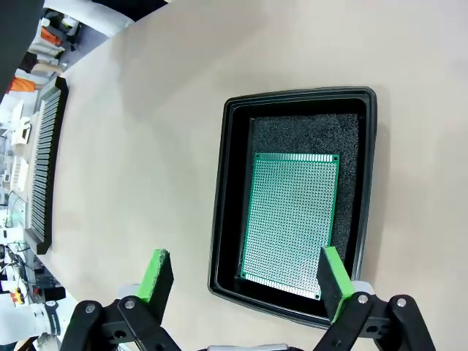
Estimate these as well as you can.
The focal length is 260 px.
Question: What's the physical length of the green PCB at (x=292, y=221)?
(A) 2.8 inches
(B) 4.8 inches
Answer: (B)

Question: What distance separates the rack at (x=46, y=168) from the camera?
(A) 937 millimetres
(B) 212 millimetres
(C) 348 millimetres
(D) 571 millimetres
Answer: (D)

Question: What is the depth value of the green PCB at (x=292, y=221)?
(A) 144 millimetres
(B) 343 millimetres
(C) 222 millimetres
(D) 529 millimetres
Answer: (C)

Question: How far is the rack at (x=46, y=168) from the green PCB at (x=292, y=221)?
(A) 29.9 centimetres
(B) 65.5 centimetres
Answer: (B)

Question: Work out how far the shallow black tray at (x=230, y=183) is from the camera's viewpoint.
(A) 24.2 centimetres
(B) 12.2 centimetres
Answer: (A)

